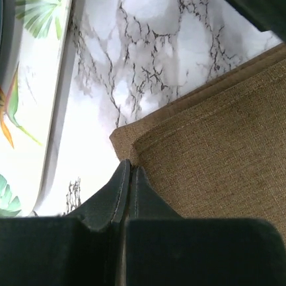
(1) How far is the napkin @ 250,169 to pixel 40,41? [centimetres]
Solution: about 20.1cm
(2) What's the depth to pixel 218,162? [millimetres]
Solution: about 180mm
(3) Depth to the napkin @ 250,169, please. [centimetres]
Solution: about 17.7cm
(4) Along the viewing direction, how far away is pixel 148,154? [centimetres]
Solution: about 18.8cm
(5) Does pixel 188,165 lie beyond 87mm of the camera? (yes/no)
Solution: yes
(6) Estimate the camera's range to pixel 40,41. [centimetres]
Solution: about 22.4cm
